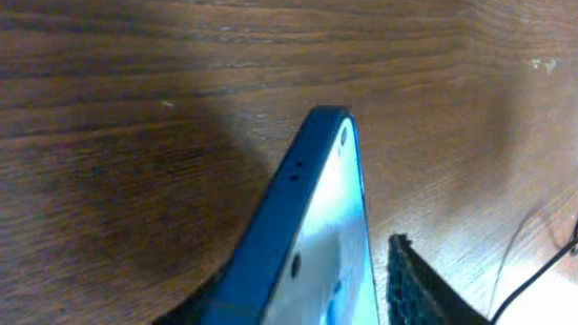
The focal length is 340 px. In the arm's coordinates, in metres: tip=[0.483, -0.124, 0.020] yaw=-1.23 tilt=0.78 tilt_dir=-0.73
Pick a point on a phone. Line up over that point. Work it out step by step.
Phone: at (313, 230)
Where the gripper would land: (332, 257)
Offset right in the image ≈ -0.019 m
Offset up in the image ≈ 0.017 m
Image right, in the arm's axes = (cos(yaw), sin(yaw)) = (cos(-1.23), sin(-1.23)) = (0.334, -0.942)
Image up, in the arm's axes = (-sin(yaw), cos(yaw)) = (0.942, 0.334)
Move = offset right · image right + offset up · image up = -0.019 · (0.334, -0.942) + 0.017 · (0.942, 0.334) = (0.010, 0.024) m
New position = tip + move = (0.483, -0.124) + (0.010, 0.024) = (0.493, -0.100) m
Distance to move = √(0.010² + 0.024²) = 0.026 m
Lined up before moving (within 0.02 m)? 0.026 ≥ 0.02, so no
